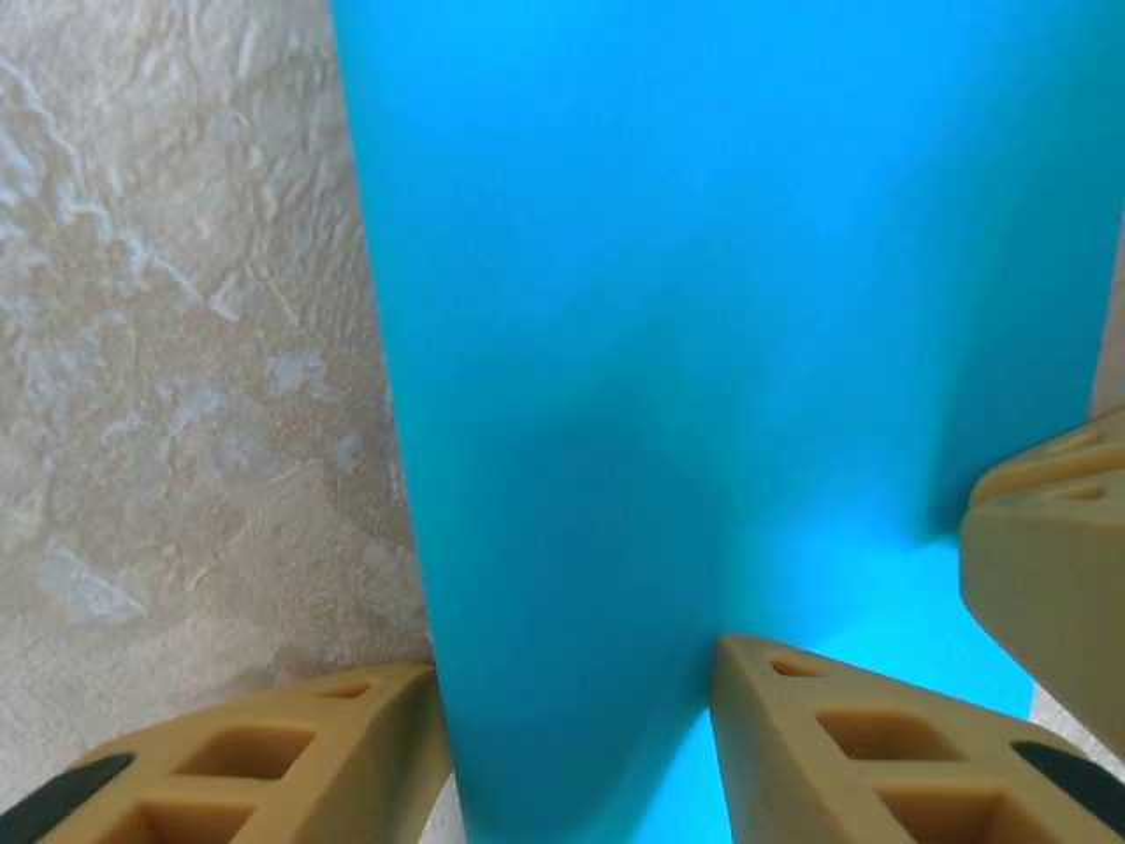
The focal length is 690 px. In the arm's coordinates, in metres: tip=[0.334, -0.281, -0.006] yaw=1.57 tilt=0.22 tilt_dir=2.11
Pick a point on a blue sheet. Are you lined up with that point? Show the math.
Blue sheet: pixel (735, 273)
Going straight down, the gripper lands at: (561, 667)
Gap right in the picture: about 0.016 m
Gap up in the picture: about 0.054 m
Picture right, in the arm's axes = (cos(yaw), sin(yaw)) = (cos(1.57), sin(1.57)) = (0.001, 1.000)
Picture up, in the arm's axes = (-sin(yaw), cos(yaw)) = (-1.000, 0.001)
Move = gap right * picture right + gap up * picture up = 0.016 * (0.001, 1.000) + 0.054 * (-1.000, 0.001) = (-0.054, 0.016) m
Goal = tip + move = (0.334, -0.281) + (-0.054, 0.016) = (0.280, -0.265) m
Length of the move = sqrt((-0.054)^2 + 0.016^2) = 0.056 m
Lined up (within 0.02 m)? 0.056 >= 0.02, so no
